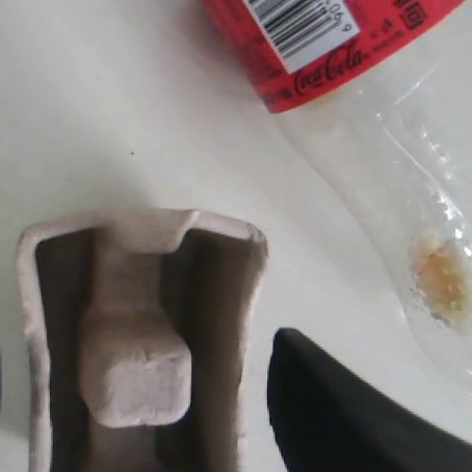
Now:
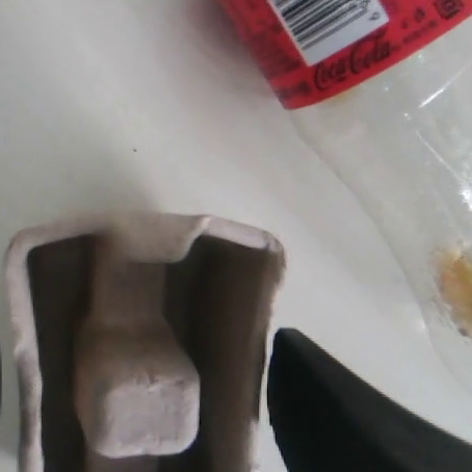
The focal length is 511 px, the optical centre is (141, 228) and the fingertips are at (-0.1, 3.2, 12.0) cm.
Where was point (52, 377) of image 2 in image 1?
[58, 363]
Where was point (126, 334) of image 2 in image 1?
[125, 318]
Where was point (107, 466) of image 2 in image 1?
[109, 439]
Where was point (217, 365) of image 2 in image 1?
[207, 345]
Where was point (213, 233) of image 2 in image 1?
[202, 226]
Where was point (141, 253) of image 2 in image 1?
[138, 245]
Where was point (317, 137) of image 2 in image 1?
[300, 138]
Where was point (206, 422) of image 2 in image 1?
[198, 398]
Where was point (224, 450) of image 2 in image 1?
[213, 422]
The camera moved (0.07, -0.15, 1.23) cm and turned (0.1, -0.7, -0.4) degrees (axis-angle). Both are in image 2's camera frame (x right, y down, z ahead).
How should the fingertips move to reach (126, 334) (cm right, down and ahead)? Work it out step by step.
In image 1: (125, 318)
Lens distortion: small
Corrected for the turn = (125, 318) rotated by (-0.1, 0.7, 0.4) degrees = (131, 319)
Shift in y = 319 − 334 = -15 px
Pixels from centre = 319 − 228 = 91 px
Depth = (focal length × move down − pixels from centre × move ahead) ÷ shift = (511 × (-0.15) − 91 × 1.23) ÷ (-15) = (-76.65 − 111.93) ÷ (-15) = -188.58 ÷ (-15) = 12.6 cm
Right of the camera = (x − centre x) × depth ÷ focal length = (126 − 141) × 12.6 ÷ 511 = -0.4 cm
Down from the camera = (y − centre y) × depth ÷ focal length = (334 − 228) × 12.6 ÷ 511 = 2.6 cm
Offset = (right, down, depth) − fingertips = (-0.4, 2.6, 12.6) − (-0.1, 3.2, 12.0) = (-0.3, -0.6, 0.6) cm
Between the fingers? maybe
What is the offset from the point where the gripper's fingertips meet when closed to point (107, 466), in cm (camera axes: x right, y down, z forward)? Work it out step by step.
In image 1: (109, 439)
Lens distortion: small
Corrected for the turn = (109, 439) rotated by (-0.1, 0.7, 0.4) degrees = (114, 440)
Shift in y = 440 − 466 = -26 px
Pixels from centre = 440 − 228 = 212 px
Depth = (focal length × move down − pixels from centre × move ahead) ÷ shift = (511 × (-0.15) − 212 × 1.23) ÷ (-26) = (-76.65 − 260.76) ÷ (-26) = -337.41 ÷ (-26) = 13.0 cm
Right of the camera = (x − centre x) × depth ÷ focal length = (107 − 141) × 13.0 ÷ 511 = -0.9 cm
Down from the camera = (y − centre y) × depth ÷ focal length = (466 − 228) × 13.0 ÷ 511 = 6.1 cm
Offset = (right, down, depth) − fingertips = (-0.9, 6.1, 13.0) − (-0.1, 3.2, 12.0) = (-0.8, 2.9, 1.0) cm
Between the fingers? no
